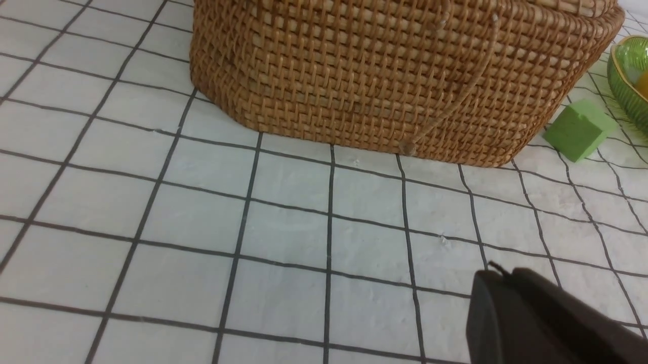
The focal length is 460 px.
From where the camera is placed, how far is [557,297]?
0.320ft

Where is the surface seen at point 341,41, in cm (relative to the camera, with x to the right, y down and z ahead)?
(0.9, -8.0, 24.9)

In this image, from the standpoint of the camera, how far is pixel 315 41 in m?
0.25

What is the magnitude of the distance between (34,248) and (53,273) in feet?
0.05

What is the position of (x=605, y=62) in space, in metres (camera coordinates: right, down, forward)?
(0.316, -0.141, 0.519)

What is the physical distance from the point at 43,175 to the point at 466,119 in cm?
23.9

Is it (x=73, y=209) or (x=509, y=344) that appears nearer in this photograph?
(x=509, y=344)

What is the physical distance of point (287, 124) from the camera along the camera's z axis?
0.932 feet

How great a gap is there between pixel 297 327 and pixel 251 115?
13.6 centimetres

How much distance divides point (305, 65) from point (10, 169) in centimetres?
15.8

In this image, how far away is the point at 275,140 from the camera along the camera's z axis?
287 millimetres

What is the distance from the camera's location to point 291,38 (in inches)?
9.73

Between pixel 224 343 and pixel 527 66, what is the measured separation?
0.22m

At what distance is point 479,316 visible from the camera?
0.348 ft

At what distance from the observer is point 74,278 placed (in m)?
0.19

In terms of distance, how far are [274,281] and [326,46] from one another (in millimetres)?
129

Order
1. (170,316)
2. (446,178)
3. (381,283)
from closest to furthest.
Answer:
(170,316) → (381,283) → (446,178)

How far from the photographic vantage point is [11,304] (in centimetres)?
18.0

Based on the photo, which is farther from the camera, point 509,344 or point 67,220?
point 67,220

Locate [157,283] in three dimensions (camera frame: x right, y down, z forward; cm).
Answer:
(-7.4, 4.2, 20.2)

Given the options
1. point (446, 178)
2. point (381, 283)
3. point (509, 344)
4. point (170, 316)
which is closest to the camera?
point (509, 344)

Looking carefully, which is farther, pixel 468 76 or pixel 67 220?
pixel 468 76

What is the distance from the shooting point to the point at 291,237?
9.39 inches
